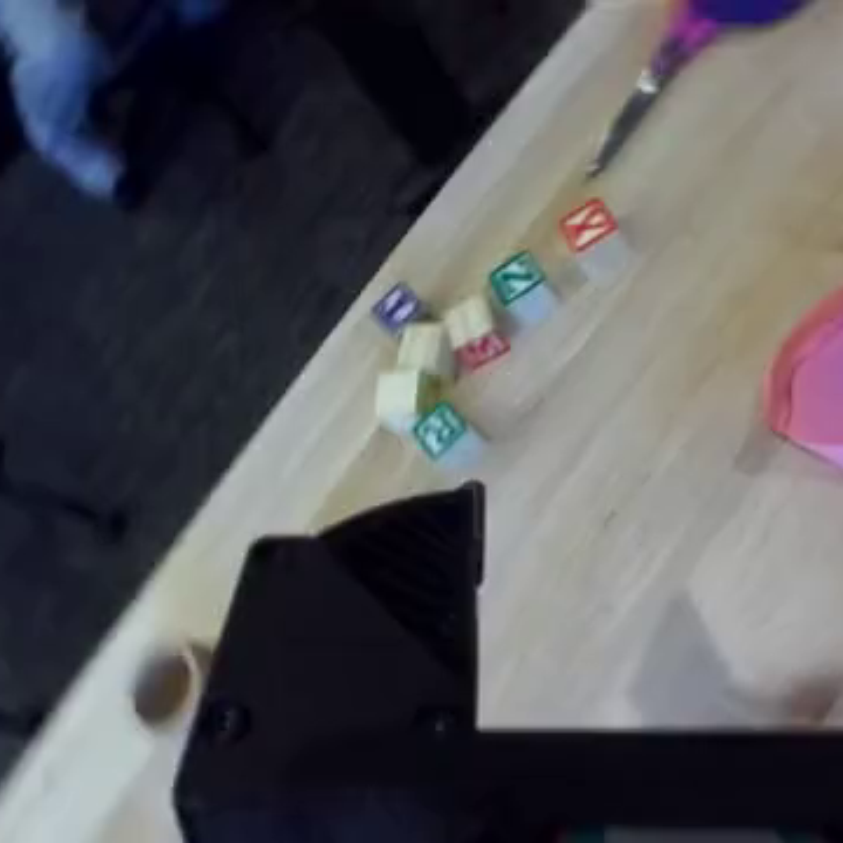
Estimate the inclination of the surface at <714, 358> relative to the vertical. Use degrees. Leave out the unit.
90
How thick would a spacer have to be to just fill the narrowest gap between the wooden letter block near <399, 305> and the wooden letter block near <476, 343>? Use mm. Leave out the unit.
26
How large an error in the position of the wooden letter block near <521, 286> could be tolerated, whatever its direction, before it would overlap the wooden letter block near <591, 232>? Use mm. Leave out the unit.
20
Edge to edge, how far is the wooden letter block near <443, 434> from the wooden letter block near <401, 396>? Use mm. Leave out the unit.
10
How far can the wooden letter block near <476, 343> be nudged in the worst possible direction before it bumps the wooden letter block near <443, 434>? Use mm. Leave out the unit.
37
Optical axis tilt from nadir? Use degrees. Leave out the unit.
37
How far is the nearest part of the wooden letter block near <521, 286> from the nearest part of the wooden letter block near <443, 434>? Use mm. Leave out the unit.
70
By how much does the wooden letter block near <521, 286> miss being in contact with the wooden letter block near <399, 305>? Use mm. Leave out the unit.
52
